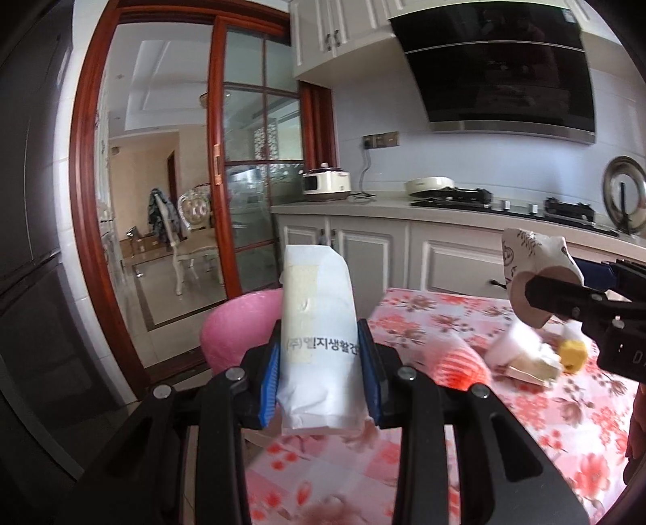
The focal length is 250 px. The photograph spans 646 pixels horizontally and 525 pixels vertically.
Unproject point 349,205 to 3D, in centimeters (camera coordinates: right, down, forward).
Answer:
(10.6, -23.4, 94.9)

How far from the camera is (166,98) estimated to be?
2.80m

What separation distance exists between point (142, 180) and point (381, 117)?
511.8cm

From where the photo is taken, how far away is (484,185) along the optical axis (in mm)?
1022

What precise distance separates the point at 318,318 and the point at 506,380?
1.218ft

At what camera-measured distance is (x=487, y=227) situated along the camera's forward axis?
1.960ft

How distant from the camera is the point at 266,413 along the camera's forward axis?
68 millimetres

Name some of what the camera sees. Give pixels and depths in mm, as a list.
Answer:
- red-and-white wrapper (460, 364): 260 mm

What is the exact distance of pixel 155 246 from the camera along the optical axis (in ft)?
14.46

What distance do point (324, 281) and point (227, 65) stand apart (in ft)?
5.32

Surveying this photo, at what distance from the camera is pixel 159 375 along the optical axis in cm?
112.0

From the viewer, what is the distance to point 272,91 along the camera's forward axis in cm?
130.3

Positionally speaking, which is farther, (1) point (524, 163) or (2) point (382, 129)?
(2) point (382, 129)

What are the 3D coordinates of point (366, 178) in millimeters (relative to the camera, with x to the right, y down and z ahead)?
(285, -558, 1514)

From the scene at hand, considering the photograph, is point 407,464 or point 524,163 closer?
point 407,464

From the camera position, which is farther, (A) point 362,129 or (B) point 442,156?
(A) point 362,129

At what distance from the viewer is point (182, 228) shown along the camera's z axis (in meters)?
3.12

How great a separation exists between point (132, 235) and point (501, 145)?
590.6cm
